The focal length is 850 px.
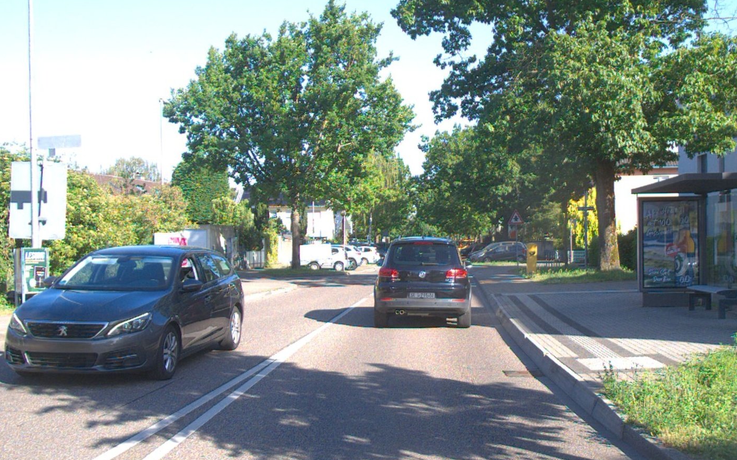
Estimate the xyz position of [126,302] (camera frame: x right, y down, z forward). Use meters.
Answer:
(-2.73, 0.79, 9.71)

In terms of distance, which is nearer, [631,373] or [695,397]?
[695,397]

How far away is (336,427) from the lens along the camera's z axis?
739 centimetres

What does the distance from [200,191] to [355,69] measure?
28056mm

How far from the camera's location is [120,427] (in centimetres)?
722

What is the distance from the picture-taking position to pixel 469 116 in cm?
3516

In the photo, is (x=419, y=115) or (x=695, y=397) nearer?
(x=695, y=397)

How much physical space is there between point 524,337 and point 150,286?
6020 mm

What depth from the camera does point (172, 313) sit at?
32.9 ft

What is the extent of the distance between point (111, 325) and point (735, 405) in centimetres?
644

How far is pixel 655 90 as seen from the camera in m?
27.8

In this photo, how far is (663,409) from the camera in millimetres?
6668

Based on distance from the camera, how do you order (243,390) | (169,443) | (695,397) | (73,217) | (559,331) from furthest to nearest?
(73,217) > (559,331) > (243,390) > (695,397) > (169,443)

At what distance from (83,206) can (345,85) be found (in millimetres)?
18401

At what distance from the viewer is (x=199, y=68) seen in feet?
151

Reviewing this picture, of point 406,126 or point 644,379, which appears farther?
point 406,126

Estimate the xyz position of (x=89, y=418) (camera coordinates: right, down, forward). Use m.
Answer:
(-2.45, 1.59, 7.58)

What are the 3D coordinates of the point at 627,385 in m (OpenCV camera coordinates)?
(2.47, 1.41, 7.96)

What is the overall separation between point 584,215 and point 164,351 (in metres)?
41.9

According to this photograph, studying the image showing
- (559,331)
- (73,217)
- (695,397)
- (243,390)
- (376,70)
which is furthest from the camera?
(376,70)

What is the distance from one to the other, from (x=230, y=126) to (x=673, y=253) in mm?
29262

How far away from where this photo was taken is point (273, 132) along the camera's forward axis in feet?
132

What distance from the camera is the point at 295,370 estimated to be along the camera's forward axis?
416 inches
